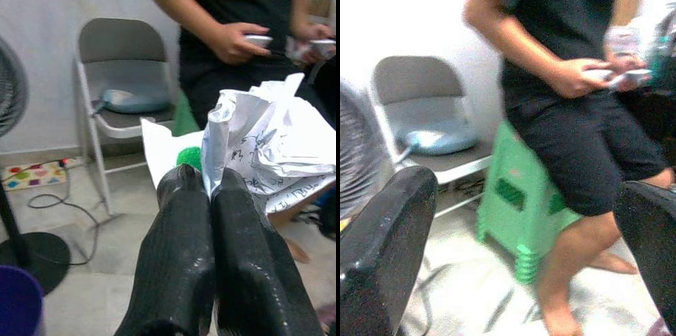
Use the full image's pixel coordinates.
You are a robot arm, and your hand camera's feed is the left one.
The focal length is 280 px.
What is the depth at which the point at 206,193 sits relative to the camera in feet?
0.244

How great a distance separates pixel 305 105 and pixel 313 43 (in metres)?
0.850

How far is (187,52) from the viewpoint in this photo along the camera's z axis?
837 mm

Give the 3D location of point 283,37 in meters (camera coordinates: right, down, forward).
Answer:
(0.330, -0.372, 0.790)

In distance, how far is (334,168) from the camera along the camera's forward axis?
0.335ft

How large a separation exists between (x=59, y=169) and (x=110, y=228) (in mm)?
449

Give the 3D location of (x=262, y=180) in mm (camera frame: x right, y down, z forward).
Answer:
(37, 5, 109)

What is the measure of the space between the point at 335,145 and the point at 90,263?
37.52 inches

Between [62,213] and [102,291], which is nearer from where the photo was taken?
[102,291]

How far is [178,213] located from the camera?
0.065m

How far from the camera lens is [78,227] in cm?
105.8

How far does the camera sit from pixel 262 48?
27.63 inches

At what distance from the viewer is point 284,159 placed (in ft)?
0.344

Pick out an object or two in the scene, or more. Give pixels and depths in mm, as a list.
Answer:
- crumpled paper (276, 151): 106 mm

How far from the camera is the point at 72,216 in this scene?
1098 millimetres

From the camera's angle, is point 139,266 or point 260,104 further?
point 260,104

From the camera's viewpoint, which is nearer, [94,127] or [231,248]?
[231,248]

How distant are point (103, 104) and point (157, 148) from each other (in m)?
1.021
